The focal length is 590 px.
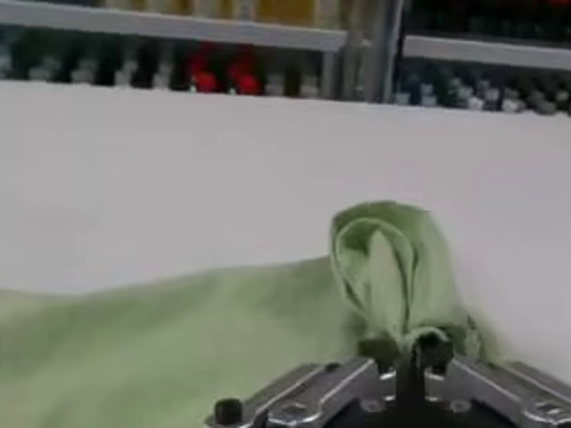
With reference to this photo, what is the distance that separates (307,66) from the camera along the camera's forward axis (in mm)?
1332

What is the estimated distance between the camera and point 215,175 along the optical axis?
46.5 centimetres

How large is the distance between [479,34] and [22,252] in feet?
3.321

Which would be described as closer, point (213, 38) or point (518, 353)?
point (518, 353)

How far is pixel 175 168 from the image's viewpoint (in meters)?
0.467

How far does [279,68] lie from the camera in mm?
1300

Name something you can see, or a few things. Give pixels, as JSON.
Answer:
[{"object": "shirt", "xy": [395, 254]}]

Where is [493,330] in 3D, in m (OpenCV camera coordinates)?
(0.125, 0.070, 0.342)

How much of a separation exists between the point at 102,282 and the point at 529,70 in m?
1.398

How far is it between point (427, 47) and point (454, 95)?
18.0 centimetres

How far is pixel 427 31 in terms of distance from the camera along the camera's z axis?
3.659ft

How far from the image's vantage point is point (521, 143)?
567mm

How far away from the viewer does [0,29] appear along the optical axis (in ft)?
4.085

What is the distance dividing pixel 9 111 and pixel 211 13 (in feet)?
2.009

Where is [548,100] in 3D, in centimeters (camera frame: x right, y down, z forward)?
(65.4, -28.2, 138.6)

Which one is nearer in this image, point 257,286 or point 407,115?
point 257,286

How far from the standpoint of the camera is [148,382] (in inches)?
11.48

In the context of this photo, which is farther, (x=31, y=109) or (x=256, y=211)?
(x=31, y=109)
